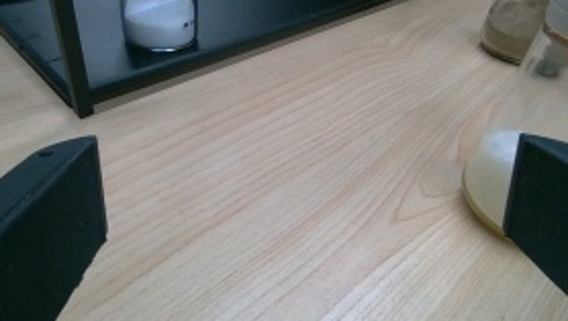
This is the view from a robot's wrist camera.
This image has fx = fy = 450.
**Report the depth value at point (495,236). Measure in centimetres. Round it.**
Its depth is about 25 cm.

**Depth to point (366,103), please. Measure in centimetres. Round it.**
Its depth is about 36 cm.

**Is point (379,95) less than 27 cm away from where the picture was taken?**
no

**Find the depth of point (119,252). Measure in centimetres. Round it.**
Approximately 21 cm.

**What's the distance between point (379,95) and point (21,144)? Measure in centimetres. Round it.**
Just about 27 cm.

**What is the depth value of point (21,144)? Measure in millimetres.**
Point (21,144) sits about 268 mm away.

